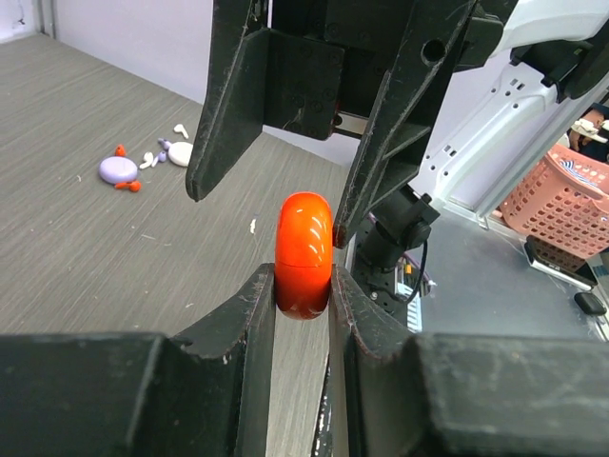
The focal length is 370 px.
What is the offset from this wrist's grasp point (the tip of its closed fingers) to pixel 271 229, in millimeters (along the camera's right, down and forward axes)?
(-48, -17, 423)

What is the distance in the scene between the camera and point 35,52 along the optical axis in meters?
0.684

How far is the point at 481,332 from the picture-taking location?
576mm

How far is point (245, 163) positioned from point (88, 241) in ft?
1.004

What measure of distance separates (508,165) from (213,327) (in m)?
0.839

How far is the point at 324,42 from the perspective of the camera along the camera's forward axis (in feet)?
0.576

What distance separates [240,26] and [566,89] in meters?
0.433

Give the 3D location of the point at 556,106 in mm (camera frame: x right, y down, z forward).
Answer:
(469, -231, 687)

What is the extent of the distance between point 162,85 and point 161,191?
0.375 m

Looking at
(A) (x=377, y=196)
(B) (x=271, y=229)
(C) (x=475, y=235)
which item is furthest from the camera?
(C) (x=475, y=235)

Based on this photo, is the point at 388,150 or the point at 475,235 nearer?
the point at 388,150

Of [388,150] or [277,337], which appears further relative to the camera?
[277,337]

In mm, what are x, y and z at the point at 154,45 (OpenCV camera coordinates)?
(-306, -377, 755)

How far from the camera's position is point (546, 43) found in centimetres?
41.6

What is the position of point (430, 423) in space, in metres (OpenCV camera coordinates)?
(0.012, 0.019, 0.036)

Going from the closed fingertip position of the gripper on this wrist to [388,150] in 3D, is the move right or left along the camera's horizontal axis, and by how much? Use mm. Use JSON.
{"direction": "right", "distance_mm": 36}

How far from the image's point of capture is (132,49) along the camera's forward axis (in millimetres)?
769

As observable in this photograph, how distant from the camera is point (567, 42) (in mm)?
402

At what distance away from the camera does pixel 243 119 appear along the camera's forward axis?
0.564ft

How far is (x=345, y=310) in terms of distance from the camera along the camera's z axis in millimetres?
96

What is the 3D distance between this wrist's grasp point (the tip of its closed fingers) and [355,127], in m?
0.094

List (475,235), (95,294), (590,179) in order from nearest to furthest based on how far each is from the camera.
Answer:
1. (95,294)
2. (475,235)
3. (590,179)

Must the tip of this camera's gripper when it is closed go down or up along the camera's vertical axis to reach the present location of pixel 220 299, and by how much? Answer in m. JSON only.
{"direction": "down", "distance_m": 0.068}

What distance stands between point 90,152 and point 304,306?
0.546 metres

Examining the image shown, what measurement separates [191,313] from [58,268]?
0.502 feet

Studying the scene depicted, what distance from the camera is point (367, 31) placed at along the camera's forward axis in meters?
0.164

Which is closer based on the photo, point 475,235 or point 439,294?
point 439,294
